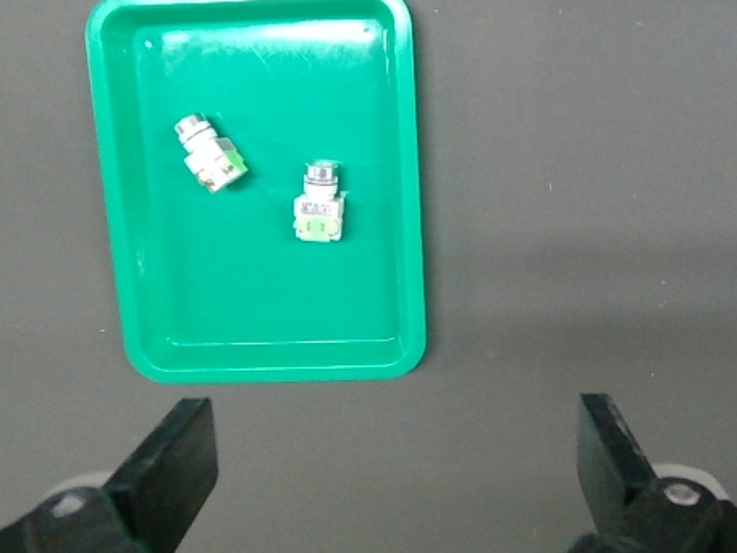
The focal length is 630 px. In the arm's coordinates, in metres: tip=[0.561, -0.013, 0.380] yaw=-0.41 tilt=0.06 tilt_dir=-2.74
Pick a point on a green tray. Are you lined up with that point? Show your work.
Green tray: pixel (298, 71)
Spot straight below the gripper: (443, 215)
Offset right in the picture ≈ -0.121 m
Offset up in the picture ≈ 0.125 m
Picture right, in the arm's axes = (cos(yaw), sin(yaw)) = (cos(-0.41), sin(-0.41)) = (0.917, -0.399)
Picture up, in the arm's axes = (-sin(yaw), cos(yaw)) = (0.399, 0.917)
Move = offset right * picture right + offset up * picture up = -0.121 * (0.917, -0.399) + 0.125 * (0.399, 0.917) = (-0.061, 0.163) m
New position = tip + move = (0.561, -0.013) + (-0.061, 0.163) = (0.500, 0.150) m
Distance to move = sqrt((-0.061)^2 + 0.163^2) = 0.174 m
Lined up (within 0.02 m)? 0.174 >= 0.02, so no
